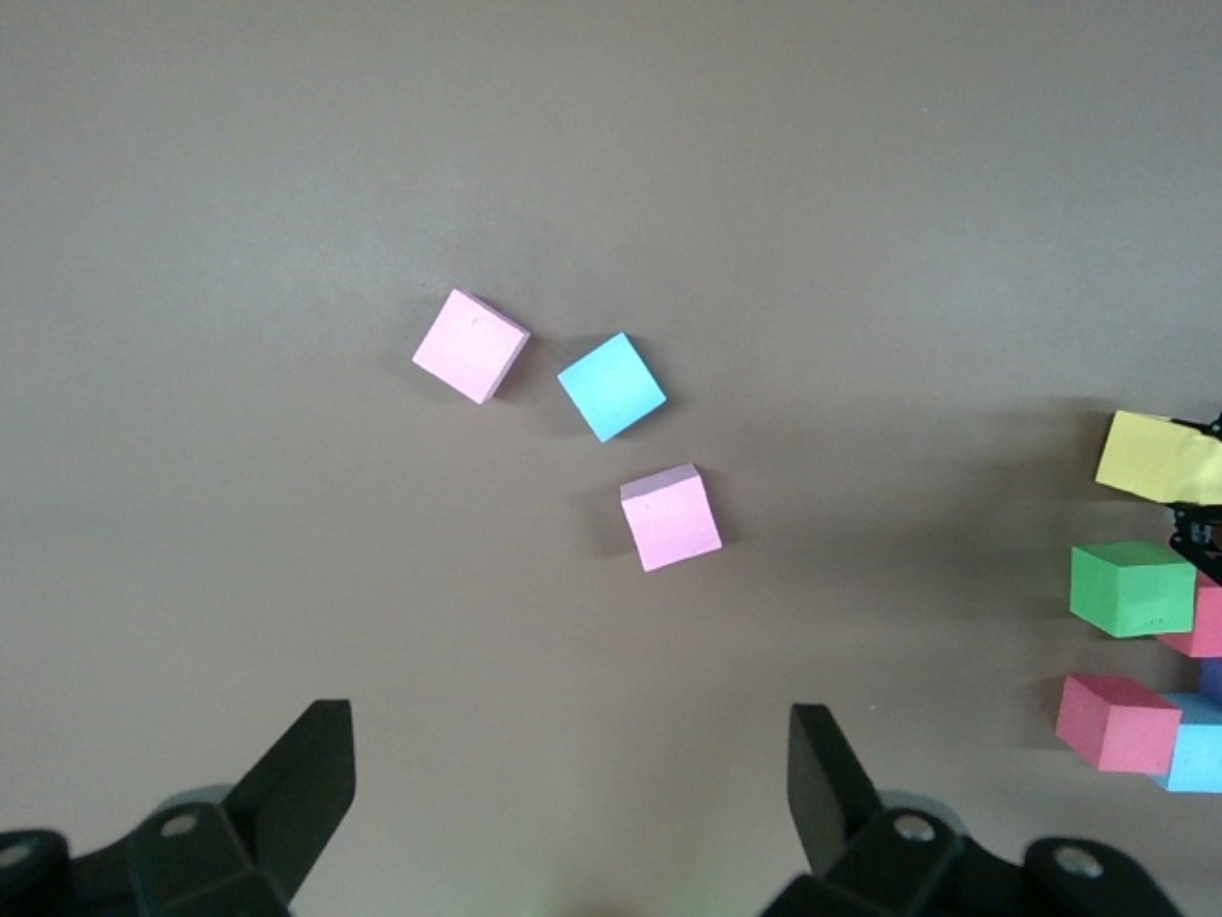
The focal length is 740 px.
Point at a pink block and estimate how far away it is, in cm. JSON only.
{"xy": [1114, 721], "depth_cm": 60.5}
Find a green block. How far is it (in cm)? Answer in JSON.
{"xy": [1131, 587], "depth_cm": 57.9}
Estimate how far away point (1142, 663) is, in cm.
66.0
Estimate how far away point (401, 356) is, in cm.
60.2
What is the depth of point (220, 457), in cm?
61.5
